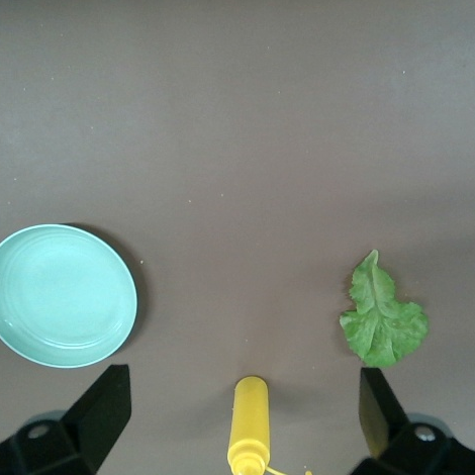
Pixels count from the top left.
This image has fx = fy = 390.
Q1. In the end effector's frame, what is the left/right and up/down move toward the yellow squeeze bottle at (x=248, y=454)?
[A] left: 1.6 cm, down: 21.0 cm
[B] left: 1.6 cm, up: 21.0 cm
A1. A

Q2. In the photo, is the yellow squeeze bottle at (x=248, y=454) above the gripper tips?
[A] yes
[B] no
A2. B

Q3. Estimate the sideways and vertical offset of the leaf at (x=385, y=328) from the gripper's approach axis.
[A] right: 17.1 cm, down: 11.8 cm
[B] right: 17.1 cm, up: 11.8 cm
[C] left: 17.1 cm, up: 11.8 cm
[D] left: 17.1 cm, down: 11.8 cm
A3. A

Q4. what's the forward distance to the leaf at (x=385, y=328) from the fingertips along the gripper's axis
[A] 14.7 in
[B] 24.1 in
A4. A

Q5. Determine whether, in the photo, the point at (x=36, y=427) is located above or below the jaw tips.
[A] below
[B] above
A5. A

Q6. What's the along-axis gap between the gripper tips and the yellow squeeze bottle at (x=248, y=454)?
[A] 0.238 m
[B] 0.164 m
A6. A

